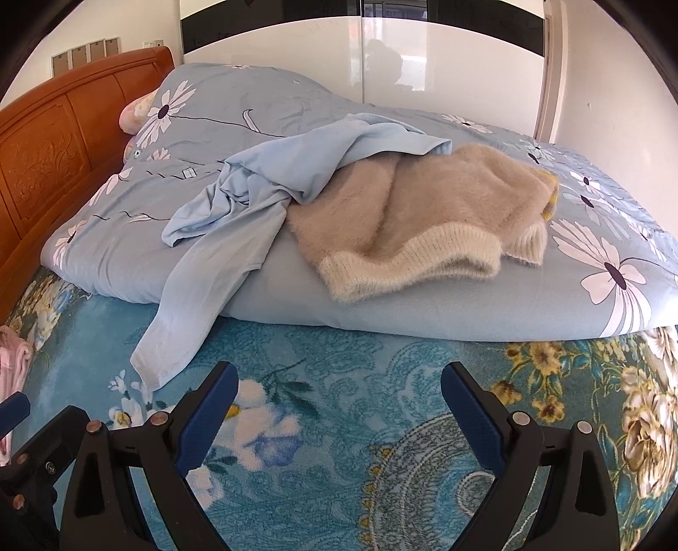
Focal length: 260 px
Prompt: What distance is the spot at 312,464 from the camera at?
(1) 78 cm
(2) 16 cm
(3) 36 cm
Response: 2

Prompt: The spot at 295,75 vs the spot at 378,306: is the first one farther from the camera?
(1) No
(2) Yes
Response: 2

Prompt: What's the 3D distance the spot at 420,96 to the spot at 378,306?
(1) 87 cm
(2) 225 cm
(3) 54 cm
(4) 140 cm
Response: 4

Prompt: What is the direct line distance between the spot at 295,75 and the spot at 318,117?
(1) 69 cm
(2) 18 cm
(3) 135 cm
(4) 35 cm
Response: 4

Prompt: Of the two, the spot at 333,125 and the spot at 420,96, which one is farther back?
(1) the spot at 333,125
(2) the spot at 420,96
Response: 2

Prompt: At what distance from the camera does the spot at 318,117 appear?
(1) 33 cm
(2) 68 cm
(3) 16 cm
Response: 2

